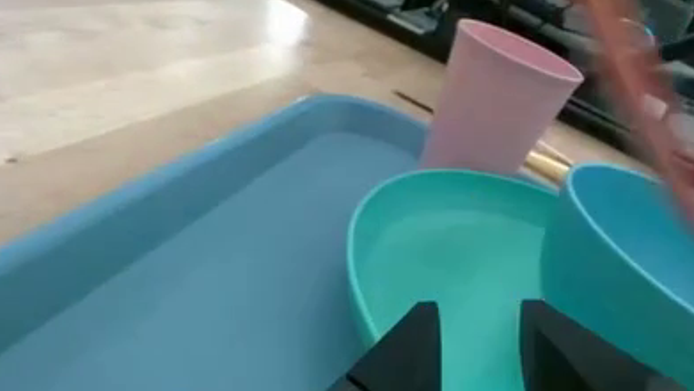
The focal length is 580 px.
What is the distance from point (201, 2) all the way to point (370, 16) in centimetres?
23.6

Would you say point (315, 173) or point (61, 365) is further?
point (315, 173)

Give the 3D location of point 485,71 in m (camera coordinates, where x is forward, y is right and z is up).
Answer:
(0.311, 0.076, 0.067)

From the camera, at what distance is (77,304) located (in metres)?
0.21

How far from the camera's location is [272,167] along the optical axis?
0.33 m

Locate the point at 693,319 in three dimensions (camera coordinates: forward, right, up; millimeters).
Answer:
(164, 107, -38)

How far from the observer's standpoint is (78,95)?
0.34 m

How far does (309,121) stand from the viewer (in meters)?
0.38

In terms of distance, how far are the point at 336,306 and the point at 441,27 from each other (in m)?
0.55

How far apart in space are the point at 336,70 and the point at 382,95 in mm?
53

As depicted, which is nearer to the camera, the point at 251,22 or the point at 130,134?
the point at 130,134

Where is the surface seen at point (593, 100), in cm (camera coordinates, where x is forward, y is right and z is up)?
(70.6, 31.5, 12.2)

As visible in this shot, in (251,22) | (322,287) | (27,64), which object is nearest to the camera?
(322,287)

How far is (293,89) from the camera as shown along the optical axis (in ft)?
1.51

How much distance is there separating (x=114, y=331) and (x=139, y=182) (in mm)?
65

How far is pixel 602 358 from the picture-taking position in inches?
2.93

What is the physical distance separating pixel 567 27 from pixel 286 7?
1.590 ft

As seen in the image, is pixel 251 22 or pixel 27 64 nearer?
pixel 27 64

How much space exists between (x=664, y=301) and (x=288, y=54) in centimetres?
42.1

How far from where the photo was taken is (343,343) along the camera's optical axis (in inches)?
9.06

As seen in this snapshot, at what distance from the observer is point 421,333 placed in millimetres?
88

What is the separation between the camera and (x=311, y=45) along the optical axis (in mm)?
581

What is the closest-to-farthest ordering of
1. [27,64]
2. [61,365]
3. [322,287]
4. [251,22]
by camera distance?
[61,365] < [322,287] < [27,64] < [251,22]
